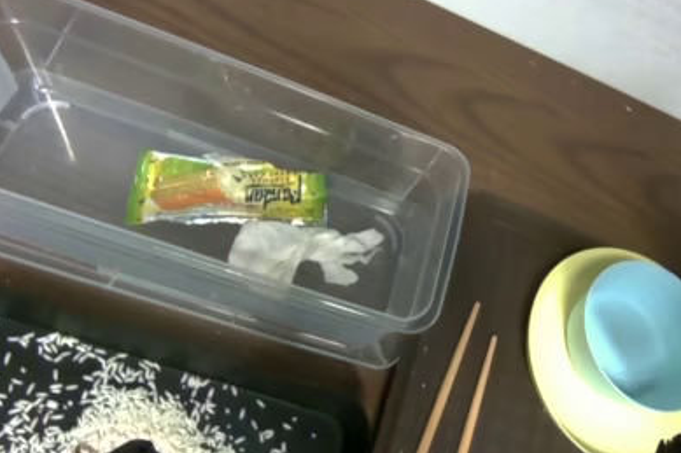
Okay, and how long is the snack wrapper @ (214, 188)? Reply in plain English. Somewhere around 13.3 cm.
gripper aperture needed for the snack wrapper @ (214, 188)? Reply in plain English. Close to 5.0 cm.
